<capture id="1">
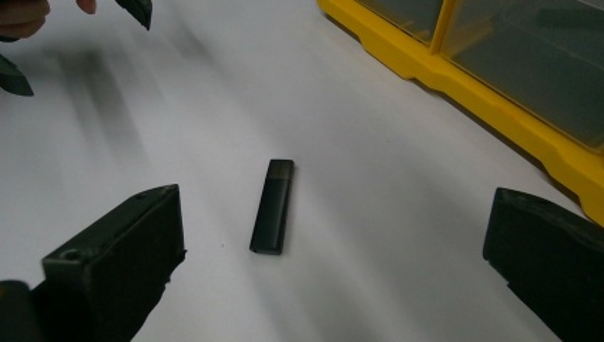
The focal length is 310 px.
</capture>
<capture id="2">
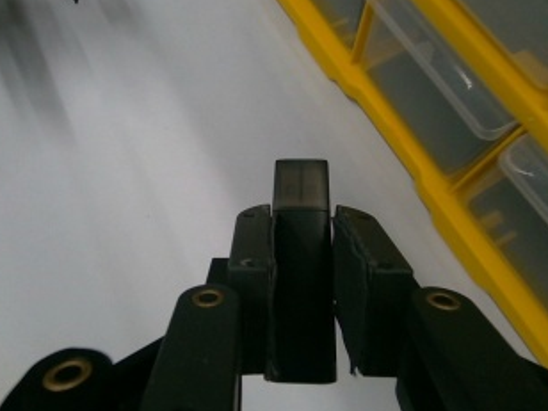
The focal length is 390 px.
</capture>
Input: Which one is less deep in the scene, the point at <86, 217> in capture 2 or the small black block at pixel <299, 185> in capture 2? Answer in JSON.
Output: {"estimate": "small black block at pixel <299, 185> in capture 2"}
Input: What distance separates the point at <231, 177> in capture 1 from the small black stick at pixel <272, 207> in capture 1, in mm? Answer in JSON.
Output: {"estimate_mm": 43}
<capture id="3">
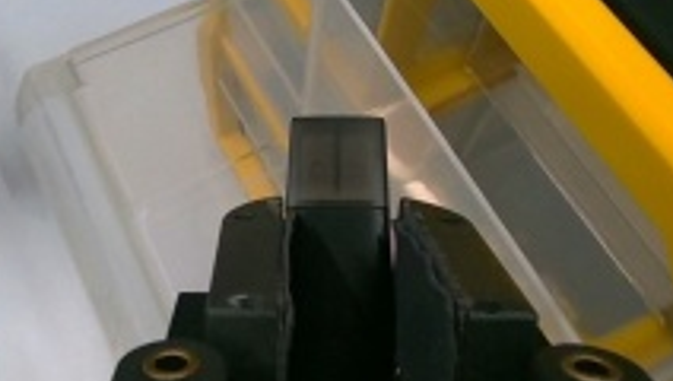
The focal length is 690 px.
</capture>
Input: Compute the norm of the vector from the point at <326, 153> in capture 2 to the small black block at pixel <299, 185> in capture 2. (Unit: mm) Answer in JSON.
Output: {"estimate_mm": 212}
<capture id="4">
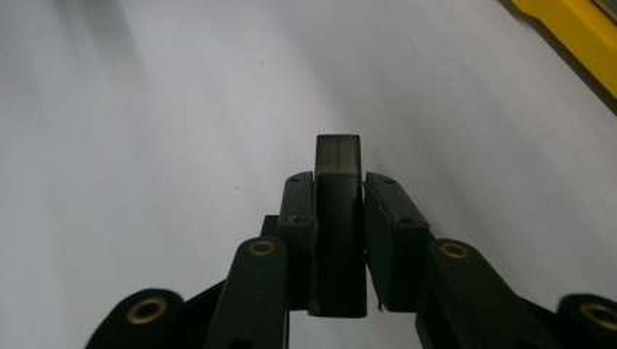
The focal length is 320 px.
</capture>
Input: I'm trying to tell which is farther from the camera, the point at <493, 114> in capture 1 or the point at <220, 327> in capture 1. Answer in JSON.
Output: {"estimate": "point at <493, 114> in capture 1"}
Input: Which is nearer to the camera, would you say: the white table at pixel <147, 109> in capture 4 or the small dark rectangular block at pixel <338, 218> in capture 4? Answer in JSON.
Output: {"estimate": "small dark rectangular block"}
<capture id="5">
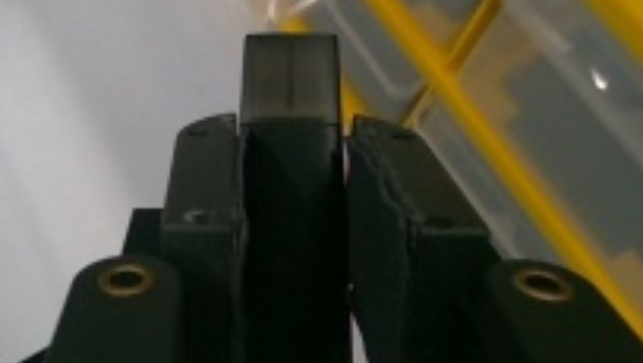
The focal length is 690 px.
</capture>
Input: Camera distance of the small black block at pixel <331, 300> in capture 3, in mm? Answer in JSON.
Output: {"estimate_mm": 86}
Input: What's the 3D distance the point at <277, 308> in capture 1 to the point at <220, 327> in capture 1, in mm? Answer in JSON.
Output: {"estimate_mm": 30}
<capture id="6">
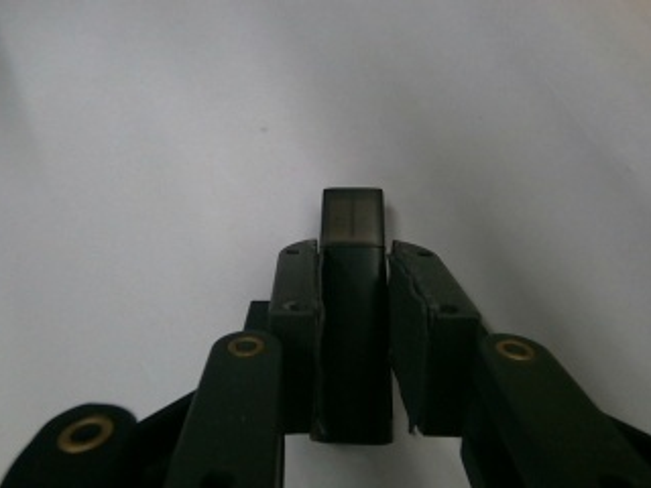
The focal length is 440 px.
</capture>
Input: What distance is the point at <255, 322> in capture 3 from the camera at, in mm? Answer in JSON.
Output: {"estimate_mm": 70}
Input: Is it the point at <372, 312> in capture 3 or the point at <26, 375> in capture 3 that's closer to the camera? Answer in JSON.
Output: {"estimate": "point at <372, 312> in capture 3"}
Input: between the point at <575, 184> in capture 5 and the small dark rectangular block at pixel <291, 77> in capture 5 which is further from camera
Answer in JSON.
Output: {"estimate": "point at <575, 184> in capture 5"}
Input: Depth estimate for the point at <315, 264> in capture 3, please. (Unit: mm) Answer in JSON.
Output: {"estimate_mm": 87}
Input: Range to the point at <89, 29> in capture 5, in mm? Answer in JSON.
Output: {"estimate_mm": 395}
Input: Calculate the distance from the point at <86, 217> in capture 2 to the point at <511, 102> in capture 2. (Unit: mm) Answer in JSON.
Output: {"estimate_mm": 271}
